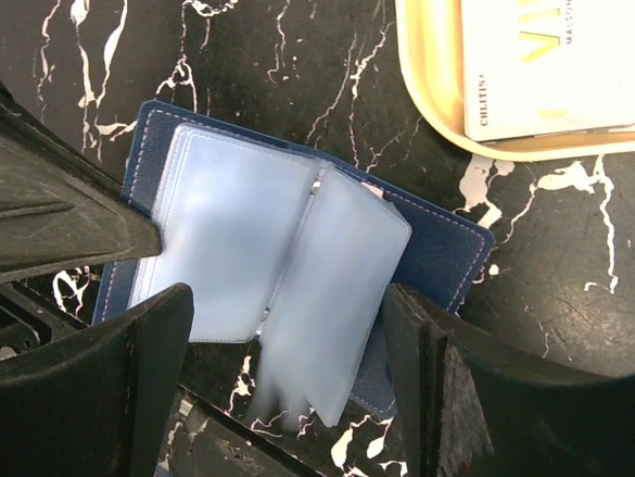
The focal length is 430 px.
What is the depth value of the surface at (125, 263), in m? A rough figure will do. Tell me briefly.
0.17 m, roughly.
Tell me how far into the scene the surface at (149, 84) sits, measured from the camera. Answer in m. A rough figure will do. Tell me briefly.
Looks like 0.22 m.
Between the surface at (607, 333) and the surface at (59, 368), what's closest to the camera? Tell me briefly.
Closer: the surface at (59, 368)
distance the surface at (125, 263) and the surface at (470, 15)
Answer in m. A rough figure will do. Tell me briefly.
Roughly 0.16 m in a straight line.
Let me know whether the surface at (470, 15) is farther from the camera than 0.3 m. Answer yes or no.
no
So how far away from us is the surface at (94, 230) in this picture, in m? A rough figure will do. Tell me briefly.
Approximately 0.16 m.
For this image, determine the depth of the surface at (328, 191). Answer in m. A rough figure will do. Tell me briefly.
Maybe 0.17 m.
